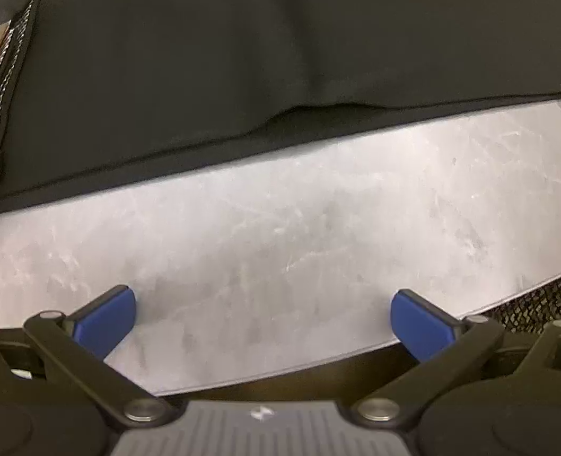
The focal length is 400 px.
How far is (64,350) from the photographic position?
0.078 m

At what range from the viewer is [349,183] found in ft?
0.577

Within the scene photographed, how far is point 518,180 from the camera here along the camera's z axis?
18.4 centimetres

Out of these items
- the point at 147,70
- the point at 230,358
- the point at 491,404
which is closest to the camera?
the point at 491,404

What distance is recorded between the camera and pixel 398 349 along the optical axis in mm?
159

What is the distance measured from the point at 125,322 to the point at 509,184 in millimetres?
188

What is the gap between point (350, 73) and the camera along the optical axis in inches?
7.18

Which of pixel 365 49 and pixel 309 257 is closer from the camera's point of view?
pixel 309 257

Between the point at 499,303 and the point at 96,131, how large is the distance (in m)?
0.205

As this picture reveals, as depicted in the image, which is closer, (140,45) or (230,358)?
(230,358)

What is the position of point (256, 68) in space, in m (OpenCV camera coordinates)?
(-0.011, -0.073, 0.175)

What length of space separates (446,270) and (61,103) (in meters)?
0.200

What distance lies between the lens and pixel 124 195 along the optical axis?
0.166m

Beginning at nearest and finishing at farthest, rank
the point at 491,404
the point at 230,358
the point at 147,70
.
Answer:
the point at 491,404 → the point at 230,358 → the point at 147,70

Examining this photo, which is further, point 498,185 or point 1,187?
point 498,185

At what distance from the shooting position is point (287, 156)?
0.177 meters

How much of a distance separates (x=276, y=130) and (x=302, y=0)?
0.083 metres

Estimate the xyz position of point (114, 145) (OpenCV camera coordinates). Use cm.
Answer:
(-7.5, -3.7, 16.8)

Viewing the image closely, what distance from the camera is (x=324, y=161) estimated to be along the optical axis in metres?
0.177

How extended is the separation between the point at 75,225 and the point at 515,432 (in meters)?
0.173

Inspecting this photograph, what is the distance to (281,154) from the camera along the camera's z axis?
177mm

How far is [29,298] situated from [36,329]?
8.5 centimetres

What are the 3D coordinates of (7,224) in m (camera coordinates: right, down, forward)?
(-0.128, 0.000, 0.158)
